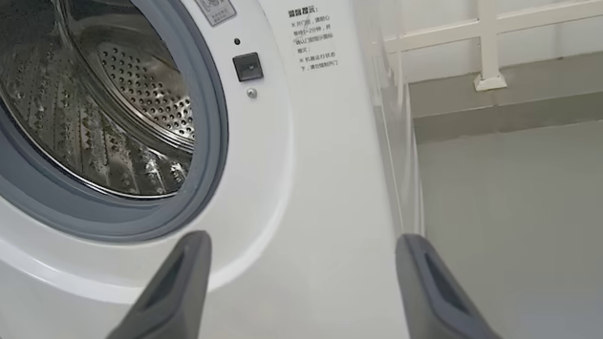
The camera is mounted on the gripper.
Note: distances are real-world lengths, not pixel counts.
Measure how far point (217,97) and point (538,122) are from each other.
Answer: About 0.903 m.
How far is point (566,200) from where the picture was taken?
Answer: About 0.846 m.
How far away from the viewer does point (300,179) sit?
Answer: About 0.398 m.
